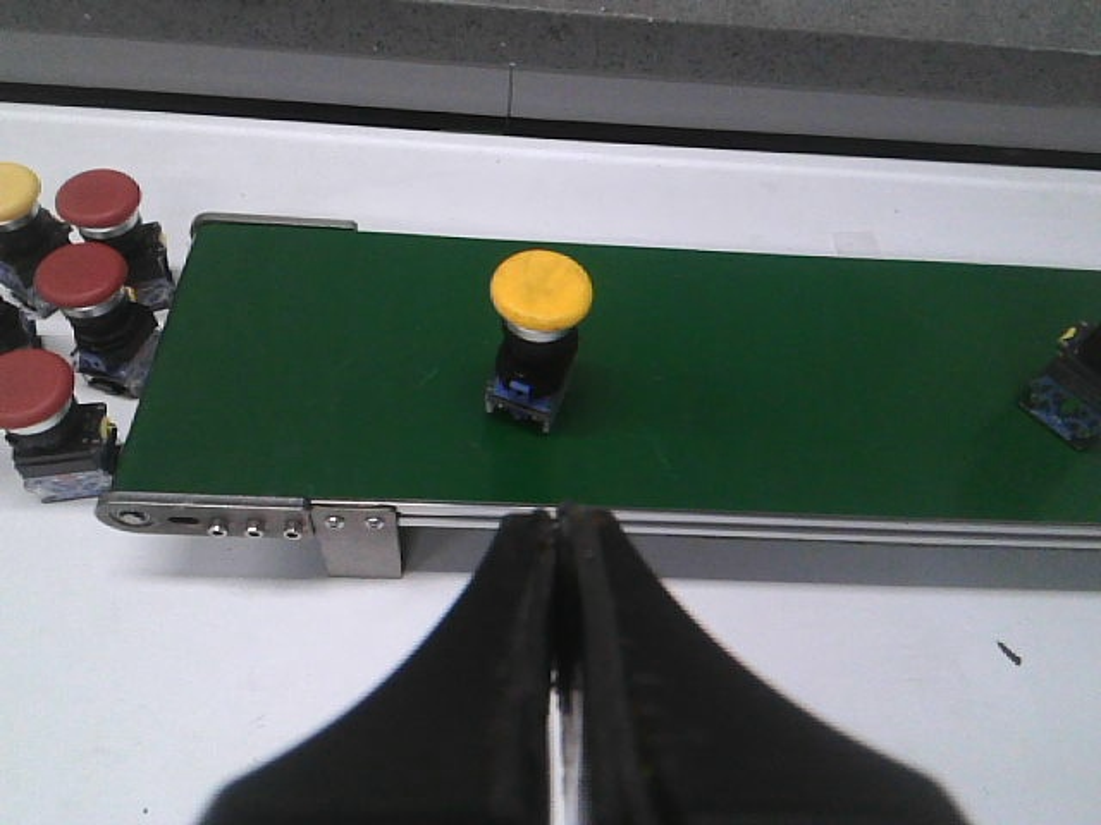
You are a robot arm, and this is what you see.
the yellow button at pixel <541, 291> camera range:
0.310 metres
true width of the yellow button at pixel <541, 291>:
0.038 metres
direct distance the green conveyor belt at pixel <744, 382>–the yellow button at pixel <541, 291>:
0.124 metres
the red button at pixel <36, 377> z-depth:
0.347 metres
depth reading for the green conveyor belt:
0.385 metres
